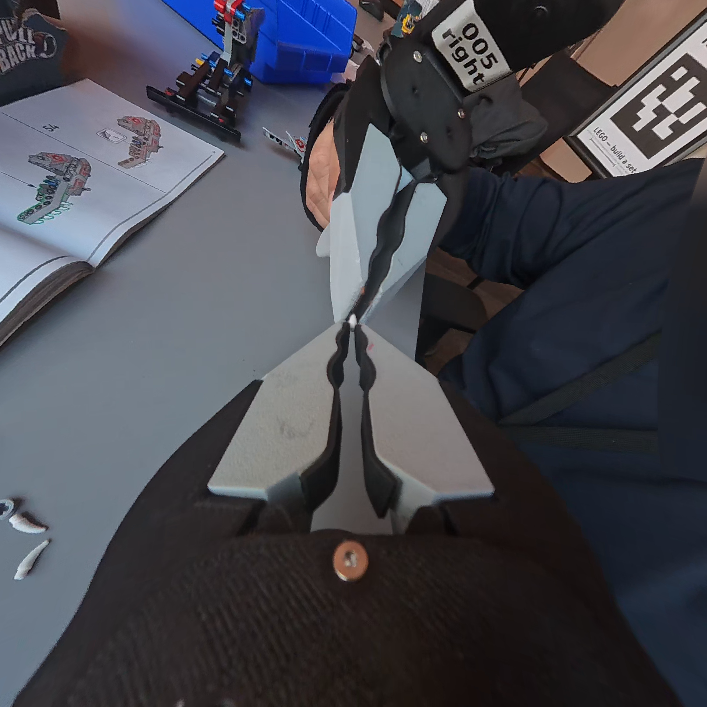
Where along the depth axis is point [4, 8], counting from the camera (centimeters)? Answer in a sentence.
From the viewpoint of this photo, point [4, 8] is 19.9 cm away.

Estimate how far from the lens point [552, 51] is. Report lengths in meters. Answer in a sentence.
The camera is separated from point [552, 51] by 0.136 m.

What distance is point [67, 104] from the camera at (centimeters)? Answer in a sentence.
The distance between the lens and point [67, 104] is 24.9 cm.

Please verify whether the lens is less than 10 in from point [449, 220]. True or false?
true

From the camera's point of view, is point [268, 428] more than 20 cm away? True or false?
false

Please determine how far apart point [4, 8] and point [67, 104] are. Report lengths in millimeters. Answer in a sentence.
The real-world distance between point [4, 8] and point [67, 104] is approximately 55 mm.

